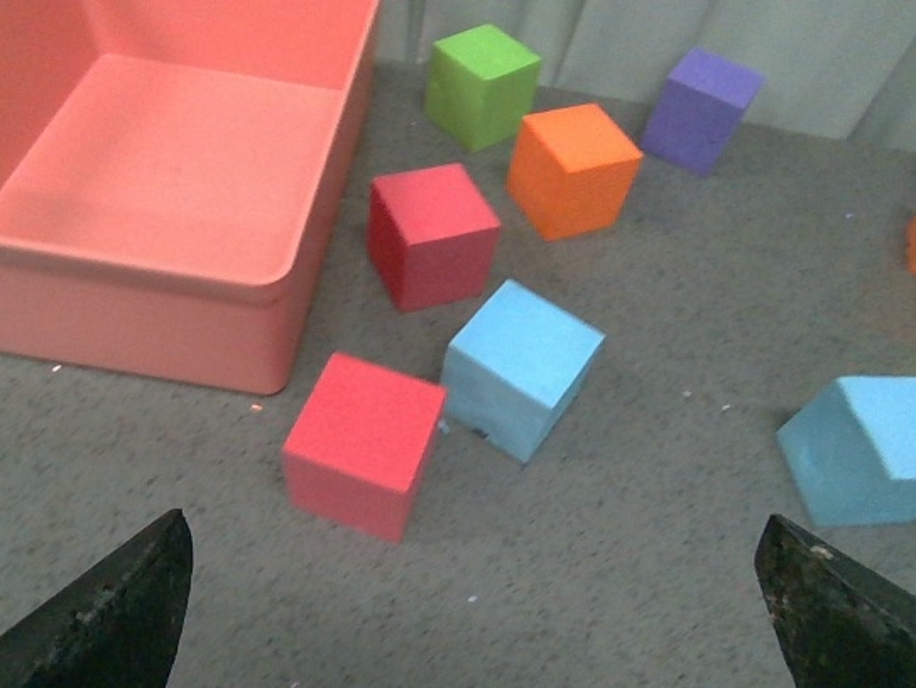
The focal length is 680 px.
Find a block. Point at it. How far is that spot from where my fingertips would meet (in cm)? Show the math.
Where the fingertips would meet: at (474, 538), depth ≈ 10.2 cm
Block: at (431, 232), depth ≈ 38.7 cm
Forward = object depth − fingertip depth = 38.7 − 10.2 = 28.5 cm
Right of the fingertips ≈ 0.5 cm
Down from the fingertips ≈ -12.4 cm
Total distance = √(forward² + right² + down²) = √(28.5² + 0.5² + (-12.4)²) = 31.1 cm
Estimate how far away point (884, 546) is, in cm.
36.6
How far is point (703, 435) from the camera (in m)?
0.40
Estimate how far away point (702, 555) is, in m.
0.35
